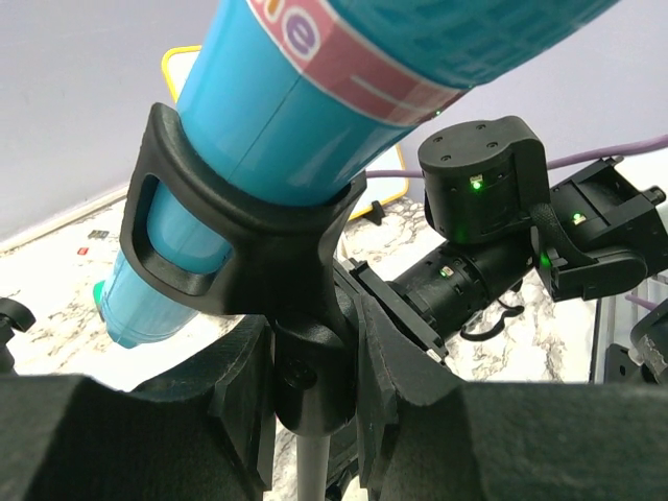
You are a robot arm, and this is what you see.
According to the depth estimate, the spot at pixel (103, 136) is 62.6cm from the camera.
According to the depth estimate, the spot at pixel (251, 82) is 6.1cm from the camera.
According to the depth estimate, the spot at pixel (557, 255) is 25.6cm from the camera.
